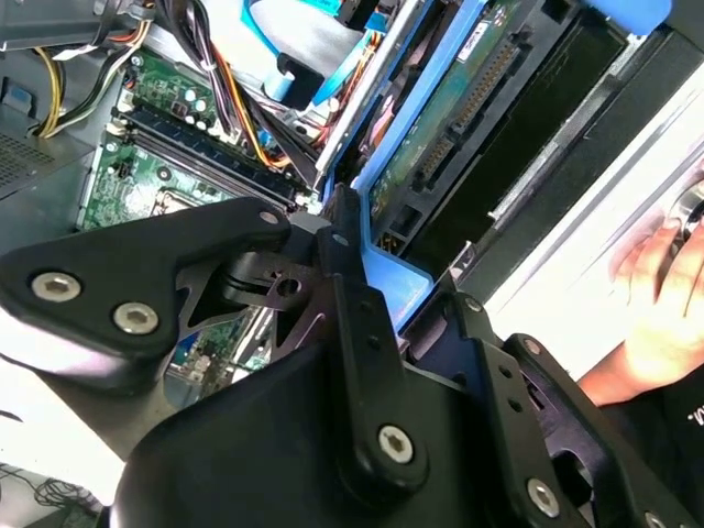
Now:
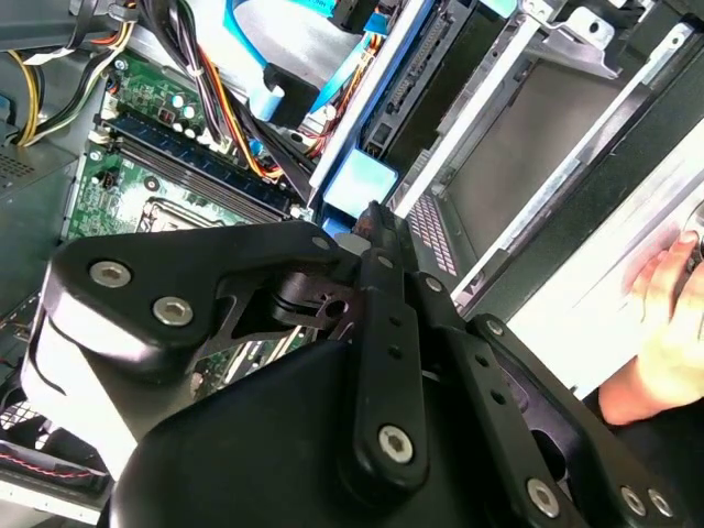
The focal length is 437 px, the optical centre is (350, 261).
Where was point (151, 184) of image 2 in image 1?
[163, 174]
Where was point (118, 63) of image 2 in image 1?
[134, 59]
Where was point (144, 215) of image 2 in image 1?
[157, 203]
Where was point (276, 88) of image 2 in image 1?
[288, 73]
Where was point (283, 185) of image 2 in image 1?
[288, 174]
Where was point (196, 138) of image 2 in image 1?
[207, 129]
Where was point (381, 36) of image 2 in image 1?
[380, 34]
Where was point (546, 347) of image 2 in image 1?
[538, 331]
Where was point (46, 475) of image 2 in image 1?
hidden
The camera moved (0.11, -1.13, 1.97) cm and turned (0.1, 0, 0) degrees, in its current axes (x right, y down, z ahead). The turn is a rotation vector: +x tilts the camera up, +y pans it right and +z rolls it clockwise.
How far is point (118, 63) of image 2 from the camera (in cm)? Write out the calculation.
In image 1: (134, 59)
Lens distortion: small
Corrected for the turn = (134, 59) rotated by (-0.1, 0, 0) degrees = (134, 60)
Disparity in x = 134 - 118 = 16 px
Pixels from centre = 134 - 350 = -216 px
Depth = (focal length * move right - pixels from centre * move ahead) / disparity = (437 * 0.11 - (-216) * 1.97) / 16 = (48.07 - (-425.52)) / 16 = 473.59 / 16 = 29.6 cm
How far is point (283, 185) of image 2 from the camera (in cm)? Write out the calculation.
In image 1: (288, 174)
Lens distortion: small
Corrected for the turn = (288, 174) rotated by (-0.1, 0, 0) degrees = (288, 175)
Disparity in y = 175 - 185 = -10 px
Pixels from centre = 175 - 261 = -86 px
Depth = (focal length * move down - pixels from centre * move ahead) / disparity = (437 * (-1.13) - (-86) * 1.97) / (-10) = (-493.81 - (-169.42)) / (-10) = -324.39 / (-10) = 32.4 cm
